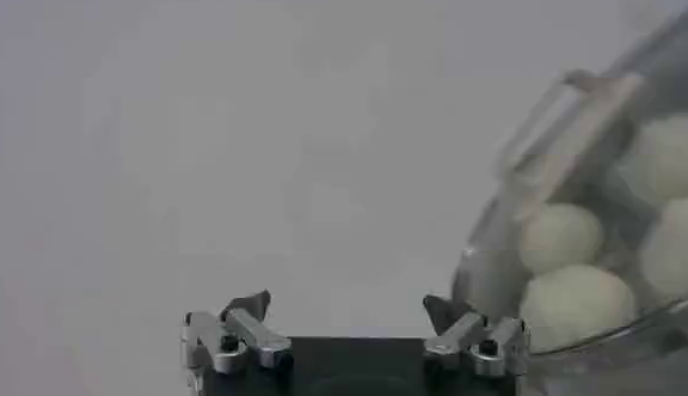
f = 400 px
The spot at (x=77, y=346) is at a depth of 583 millimetres.
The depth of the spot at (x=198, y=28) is 608 millimetres.
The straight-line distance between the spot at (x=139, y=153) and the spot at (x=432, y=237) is 474 millimetres.
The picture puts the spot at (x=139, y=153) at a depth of 600 millimetres.
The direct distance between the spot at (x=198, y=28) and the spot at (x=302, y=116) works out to 215 millimetres.
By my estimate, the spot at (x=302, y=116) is 612 millimetres from the camera.
